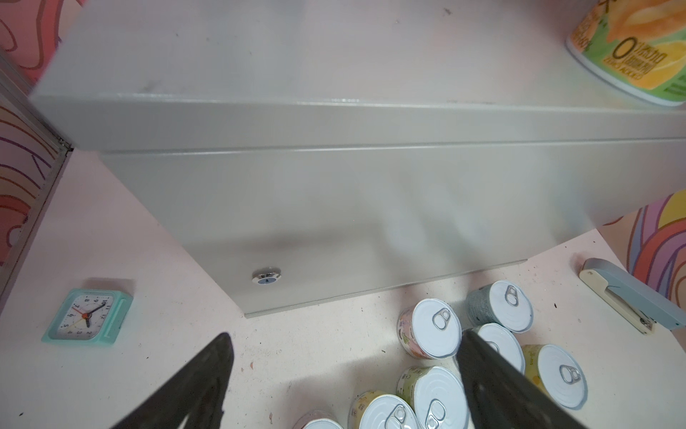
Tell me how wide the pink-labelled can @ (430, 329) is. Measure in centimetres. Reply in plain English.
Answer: The pink-labelled can @ (430, 329) is roughly 9.1 cm across.
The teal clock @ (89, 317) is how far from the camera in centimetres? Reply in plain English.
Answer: From the viewpoint of this photo, the teal clock @ (89, 317) is 30.2 cm away.
